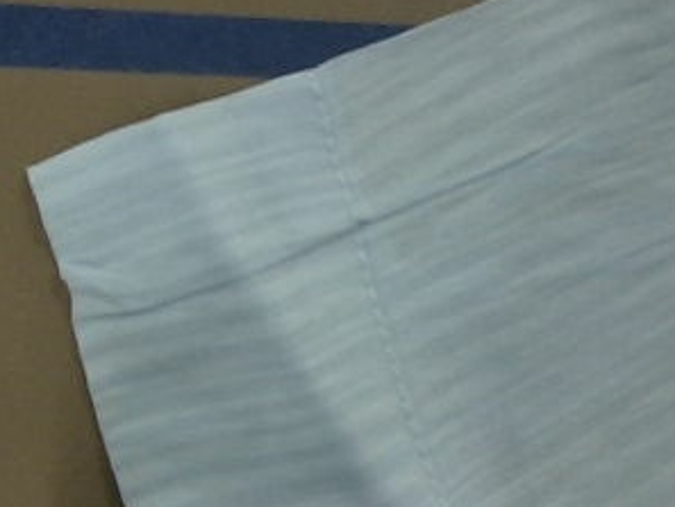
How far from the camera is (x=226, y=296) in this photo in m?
0.165

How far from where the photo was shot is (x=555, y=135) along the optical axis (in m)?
0.183

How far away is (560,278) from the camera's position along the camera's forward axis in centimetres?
18.2

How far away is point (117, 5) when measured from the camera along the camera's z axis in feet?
0.537

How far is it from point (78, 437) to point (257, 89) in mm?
61

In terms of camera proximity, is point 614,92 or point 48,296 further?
point 614,92

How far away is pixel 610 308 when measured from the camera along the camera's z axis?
18.4cm

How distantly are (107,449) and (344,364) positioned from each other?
39mm

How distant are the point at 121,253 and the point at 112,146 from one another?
0.055ft

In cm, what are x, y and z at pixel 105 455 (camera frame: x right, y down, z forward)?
(-3.5, 3.1, 16.1)

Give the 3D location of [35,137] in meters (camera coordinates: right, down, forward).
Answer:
(-0.047, -0.018, 0.159)

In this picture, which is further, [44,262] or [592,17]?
[592,17]

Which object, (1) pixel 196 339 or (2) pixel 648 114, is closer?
(1) pixel 196 339

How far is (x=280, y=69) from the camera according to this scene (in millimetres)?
172

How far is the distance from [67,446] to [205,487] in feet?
0.073

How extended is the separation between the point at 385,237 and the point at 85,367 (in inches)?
2.05

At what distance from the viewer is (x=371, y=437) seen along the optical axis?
0.559 feet

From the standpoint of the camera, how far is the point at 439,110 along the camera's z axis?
177 mm

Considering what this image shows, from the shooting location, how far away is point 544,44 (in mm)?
183

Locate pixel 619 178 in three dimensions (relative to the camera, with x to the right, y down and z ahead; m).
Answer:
(0.047, -0.013, 0.186)
